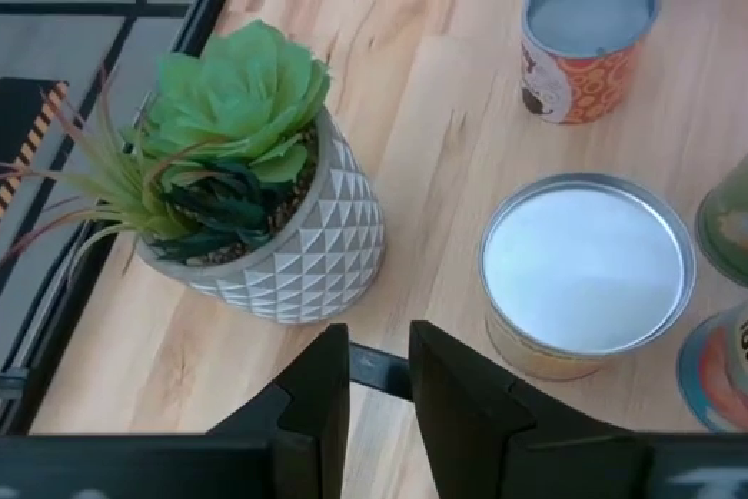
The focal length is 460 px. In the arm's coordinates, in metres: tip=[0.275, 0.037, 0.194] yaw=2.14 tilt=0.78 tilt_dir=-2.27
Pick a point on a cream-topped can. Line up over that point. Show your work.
Cream-topped can: at (587, 272)
Where the gripper would land: (445, 410)
Error right in the image ≈ 0.063 m
Error up in the image ≈ 0.033 m
Image right, in the arm's axes = (cos(yaw), sin(yaw)) = (cos(2.14), sin(2.14)) = (-0.539, 0.842)
Image up, in the arm's axes = (-sin(yaw), cos(yaw)) = (-0.842, -0.539)
Move = error right · image right + error up · image up = 0.063 · (-0.539, 0.842) + 0.033 · (-0.842, -0.539) = (-0.062, 0.035) m
Goal = tip + move = (0.275, 0.037) + (-0.062, 0.035) = (0.213, 0.072) m
Length of the move = √((-0.062)² + 0.035²) = 0.071 m
Lined up to begin with (within 0.02 m)? 0.071 ≥ 0.02, so no
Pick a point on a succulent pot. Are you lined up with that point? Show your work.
Succulent pot: at (288, 258)
Where the gripper would land: (445, 410)
Error right in the image ≈ -0.065 m
Error up in the image ≈ 0.068 m
Image right, in the arm's axes = (cos(yaw), sin(yaw)) = (cos(2.14), sin(2.14)) = (-0.539, 0.842)
Image up, in the arm's axes = (-sin(yaw), cos(yaw)) = (-0.842, -0.539)
Move = error right · image right + error up · image up = -0.065 · (-0.539, 0.842) + 0.068 · (-0.842, -0.539) = (-0.022, -0.091) m
Goal = tip + move = (0.275, 0.037) + (-0.022, -0.091) = (0.253, -0.054) m
Length of the move = √((-0.022)² + (-0.091)²) = 0.094 m
Lined up (within 0.02 m)? 0.094 ≥ 0.02, so no
